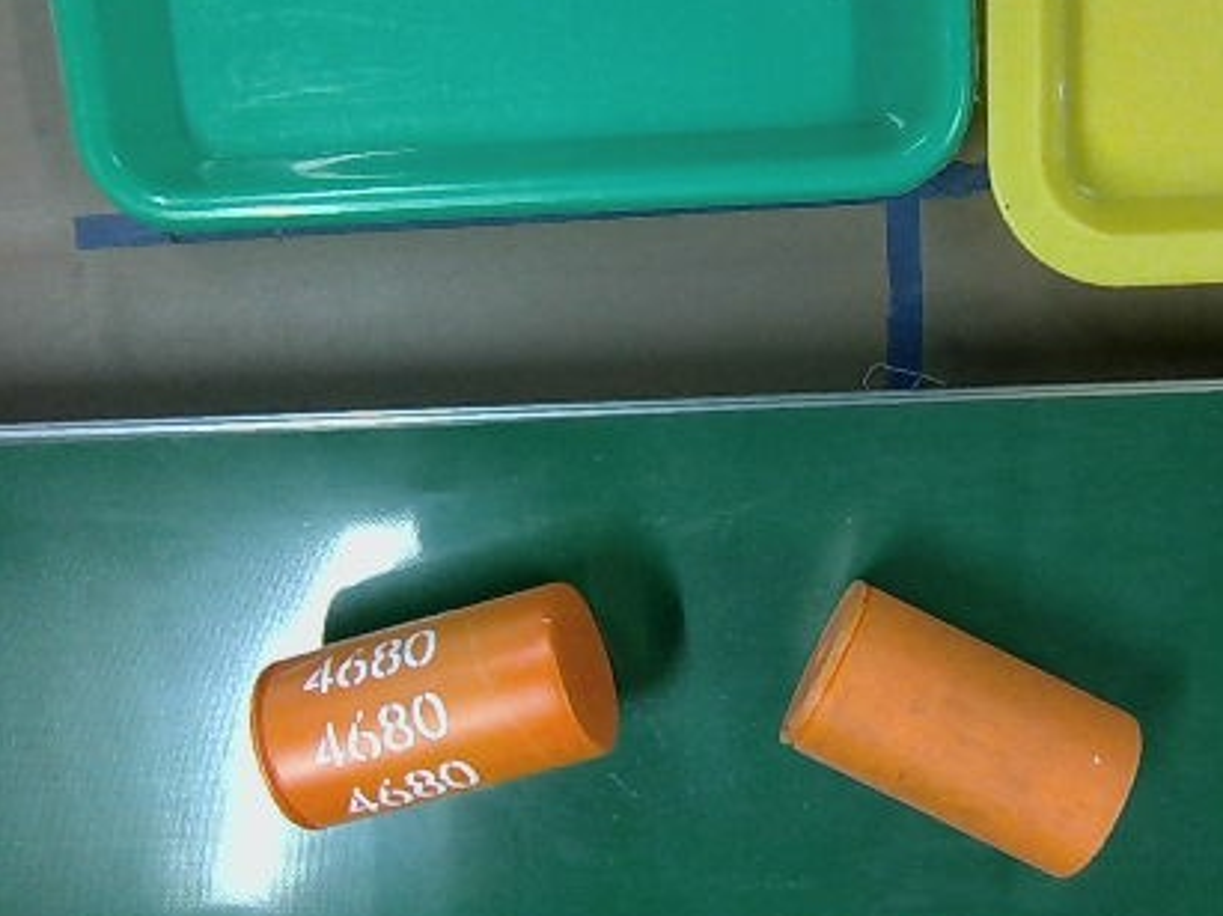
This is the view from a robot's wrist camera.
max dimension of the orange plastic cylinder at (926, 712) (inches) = 3.3
